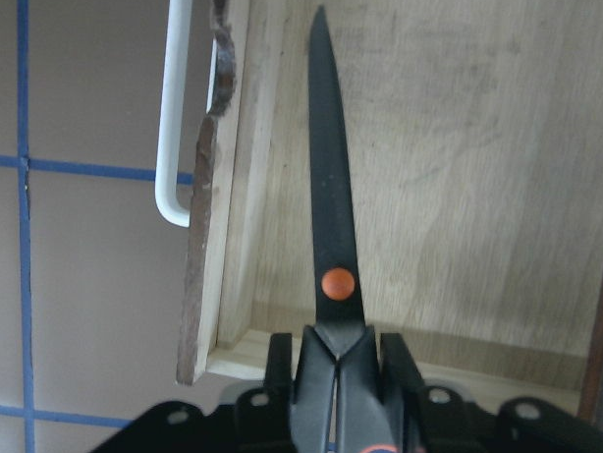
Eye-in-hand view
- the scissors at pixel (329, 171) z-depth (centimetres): 15
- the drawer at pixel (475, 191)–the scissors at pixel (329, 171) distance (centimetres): 14
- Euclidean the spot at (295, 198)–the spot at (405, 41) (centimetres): 11
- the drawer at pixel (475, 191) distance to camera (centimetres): 26
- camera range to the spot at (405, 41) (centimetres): 26
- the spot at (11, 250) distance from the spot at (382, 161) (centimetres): 35
